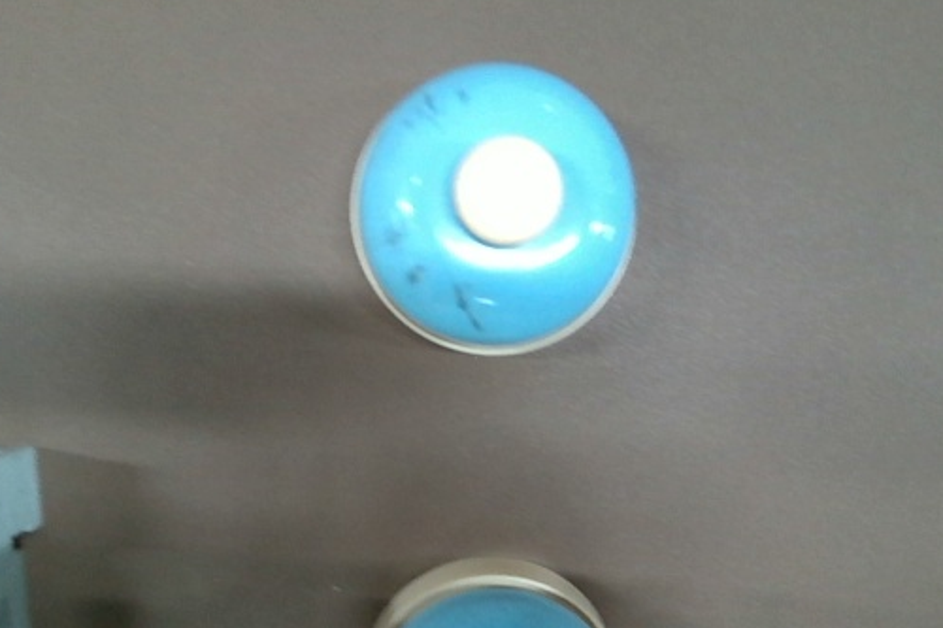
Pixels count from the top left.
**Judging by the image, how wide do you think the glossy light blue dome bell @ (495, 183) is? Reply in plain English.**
The true width of the glossy light blue dome bell @ (495, 183) is 5.8 centimetres.

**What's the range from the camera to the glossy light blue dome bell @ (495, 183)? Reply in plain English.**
The distance between the camera and the glossy light blue dome bell @ (495, 183) comes out to 13.5 centimetres.

